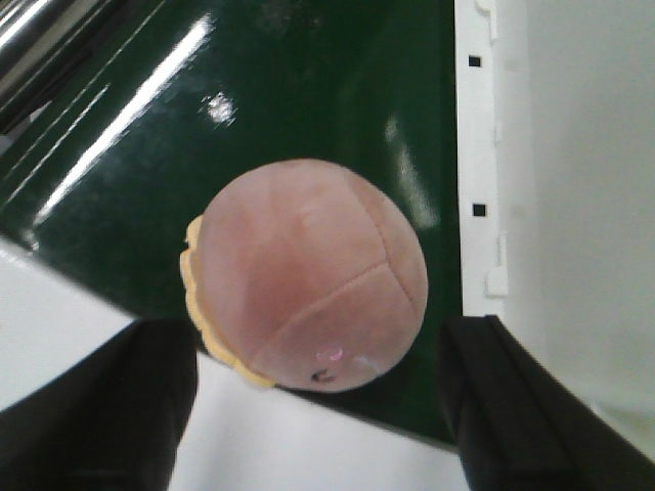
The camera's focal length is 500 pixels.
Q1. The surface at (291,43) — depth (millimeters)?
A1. ~273 millimeters

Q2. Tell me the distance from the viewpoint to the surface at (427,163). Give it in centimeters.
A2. ~26.2 centimeters

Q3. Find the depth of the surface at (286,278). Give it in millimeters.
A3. ~166 millimeters

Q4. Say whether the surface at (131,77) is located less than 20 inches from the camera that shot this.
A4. Yes

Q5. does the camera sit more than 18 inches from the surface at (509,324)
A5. No

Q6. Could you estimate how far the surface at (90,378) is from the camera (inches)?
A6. ~3.3 inches

